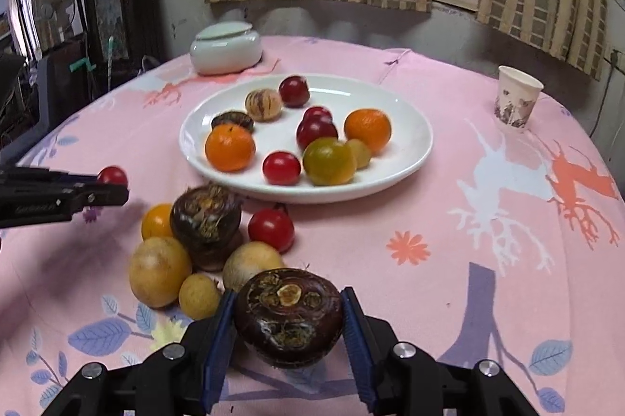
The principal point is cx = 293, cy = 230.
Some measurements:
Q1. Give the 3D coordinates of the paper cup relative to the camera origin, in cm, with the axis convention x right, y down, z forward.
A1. [30.5, -16.6, 28.1]

